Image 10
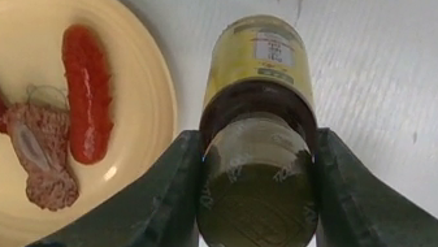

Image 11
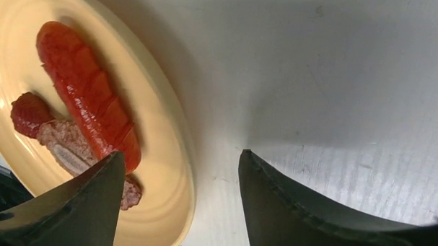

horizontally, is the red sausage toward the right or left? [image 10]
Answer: Left.
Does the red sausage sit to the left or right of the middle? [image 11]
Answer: Left.
